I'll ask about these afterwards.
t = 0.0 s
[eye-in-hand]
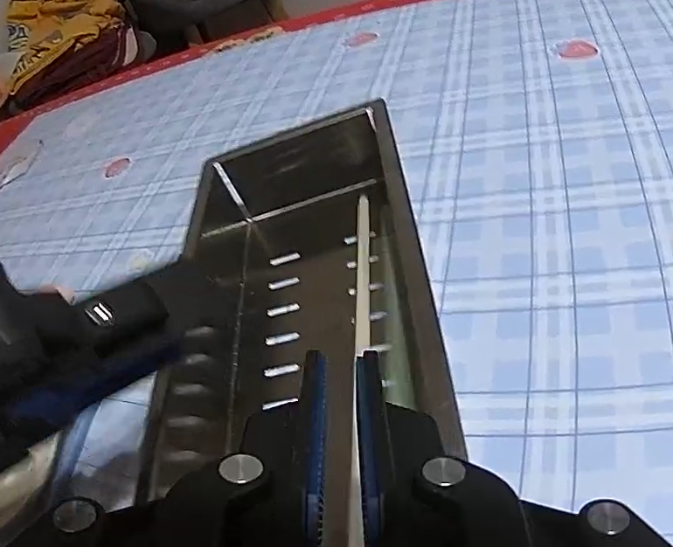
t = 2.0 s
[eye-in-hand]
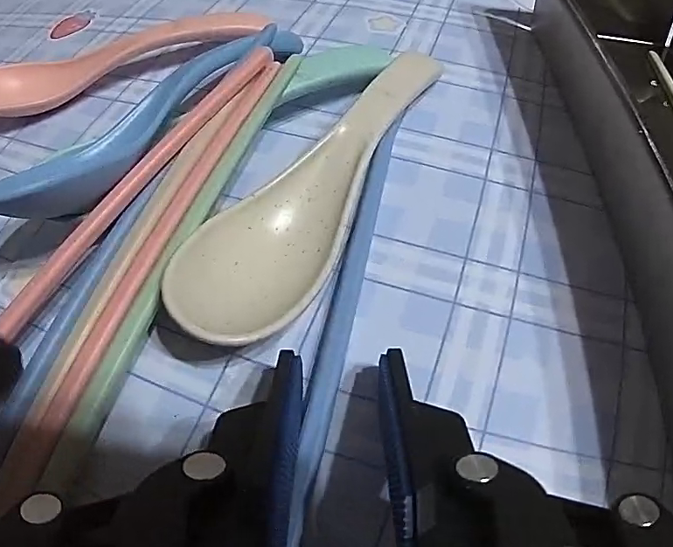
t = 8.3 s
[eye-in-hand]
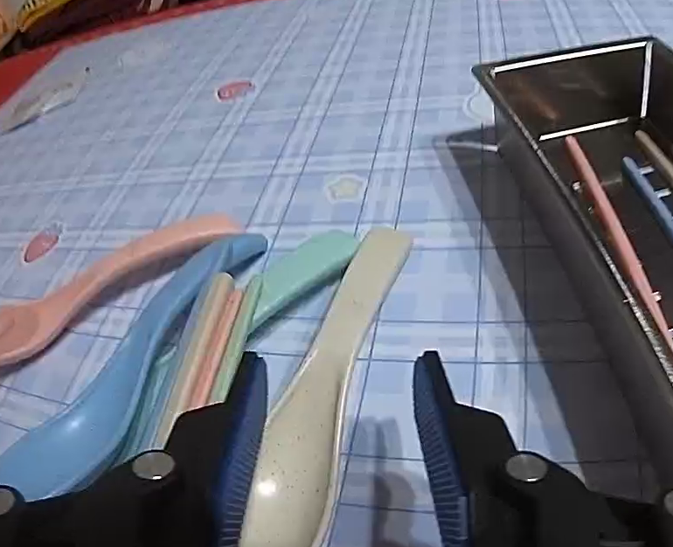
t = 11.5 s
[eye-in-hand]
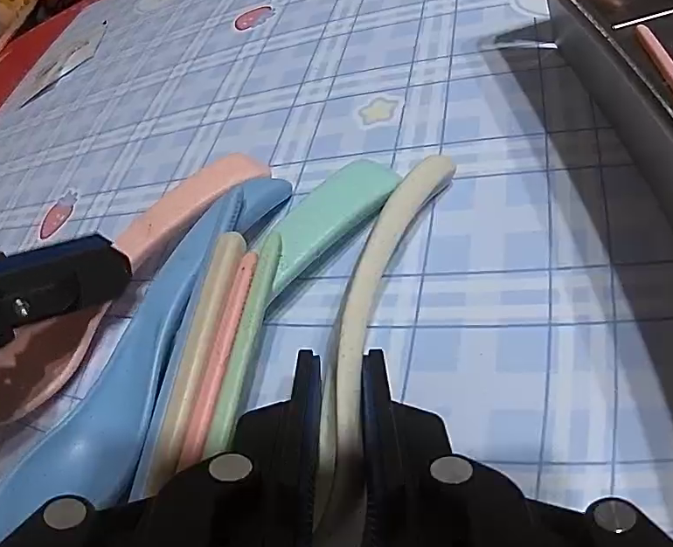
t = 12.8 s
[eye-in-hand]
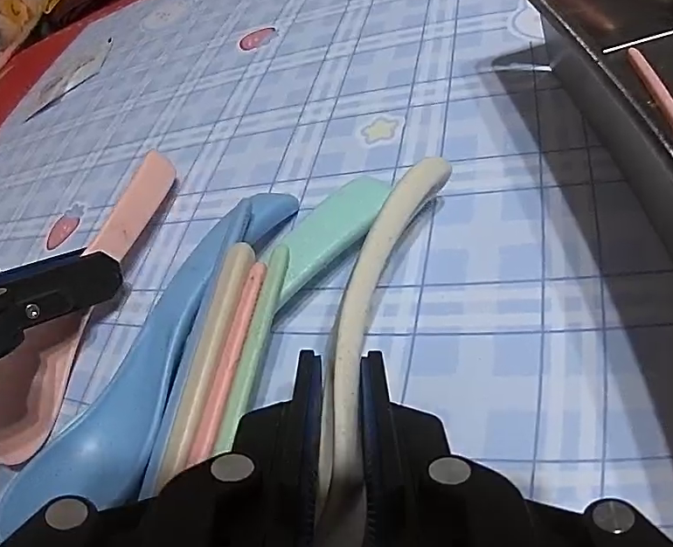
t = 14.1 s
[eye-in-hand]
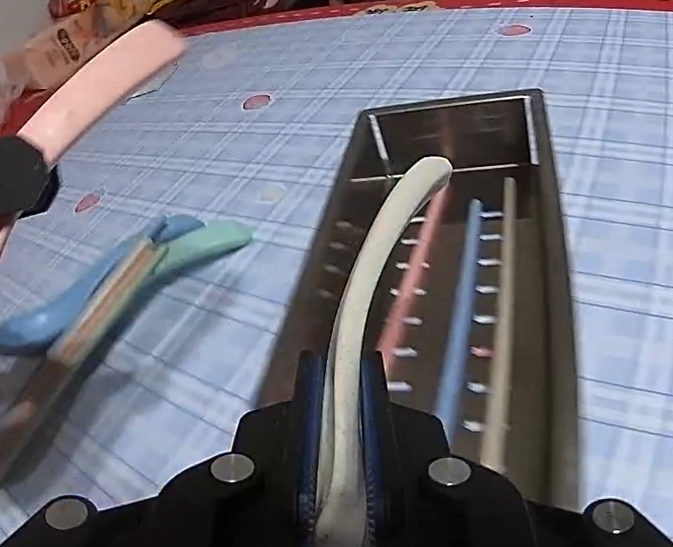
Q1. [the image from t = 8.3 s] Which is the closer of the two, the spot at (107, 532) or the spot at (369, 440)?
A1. the spot at (107, 532)

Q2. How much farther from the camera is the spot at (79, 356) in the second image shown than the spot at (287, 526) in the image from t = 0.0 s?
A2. 51 millimeters

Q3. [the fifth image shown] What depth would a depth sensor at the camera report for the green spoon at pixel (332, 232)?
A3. 160 millimeters

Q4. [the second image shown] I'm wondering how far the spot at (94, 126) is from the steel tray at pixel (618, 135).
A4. 194 millimeters

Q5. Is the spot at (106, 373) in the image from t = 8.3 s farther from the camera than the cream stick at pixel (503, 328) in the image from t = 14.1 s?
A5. nope

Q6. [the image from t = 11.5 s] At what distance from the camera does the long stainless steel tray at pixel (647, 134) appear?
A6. 113 millimeters

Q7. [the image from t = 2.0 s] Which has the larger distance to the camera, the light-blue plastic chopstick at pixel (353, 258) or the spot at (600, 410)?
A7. the light-blue plastic chopstick at pixel (353, 258)

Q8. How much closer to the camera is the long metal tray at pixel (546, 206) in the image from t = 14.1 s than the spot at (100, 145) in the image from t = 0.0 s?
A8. 274 millimeters

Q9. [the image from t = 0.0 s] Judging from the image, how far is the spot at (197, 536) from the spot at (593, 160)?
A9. 231 millimeters

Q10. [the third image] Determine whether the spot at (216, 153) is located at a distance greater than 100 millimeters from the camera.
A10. yep

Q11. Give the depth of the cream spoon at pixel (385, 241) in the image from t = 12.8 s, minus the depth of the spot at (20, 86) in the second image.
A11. -43 millimeters

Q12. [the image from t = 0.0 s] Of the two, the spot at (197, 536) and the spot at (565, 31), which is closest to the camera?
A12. the spot at (197, 536)

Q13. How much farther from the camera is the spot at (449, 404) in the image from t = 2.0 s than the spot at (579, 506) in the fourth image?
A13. 33 millimeters

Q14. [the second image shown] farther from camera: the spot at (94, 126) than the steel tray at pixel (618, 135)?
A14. yep

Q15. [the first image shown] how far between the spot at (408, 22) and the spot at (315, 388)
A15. 381 millimeters

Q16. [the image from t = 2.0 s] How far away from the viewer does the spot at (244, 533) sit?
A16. 71 millimeters

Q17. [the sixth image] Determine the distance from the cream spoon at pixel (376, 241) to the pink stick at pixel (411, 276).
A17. 89 millimeters

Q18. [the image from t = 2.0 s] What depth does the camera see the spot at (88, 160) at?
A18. 146 millimeters

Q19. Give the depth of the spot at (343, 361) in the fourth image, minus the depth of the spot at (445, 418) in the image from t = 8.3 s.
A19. 32 millimeters

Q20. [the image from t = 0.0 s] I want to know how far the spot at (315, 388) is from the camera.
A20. 109 millimeters

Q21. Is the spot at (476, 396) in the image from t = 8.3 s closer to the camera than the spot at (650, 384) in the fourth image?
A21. nope

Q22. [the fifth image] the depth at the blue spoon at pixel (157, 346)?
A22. 147 millimeters

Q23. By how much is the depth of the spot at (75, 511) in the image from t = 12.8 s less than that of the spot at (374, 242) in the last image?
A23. 81 millimeters

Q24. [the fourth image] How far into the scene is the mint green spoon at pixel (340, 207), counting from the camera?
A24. 156 millimeters

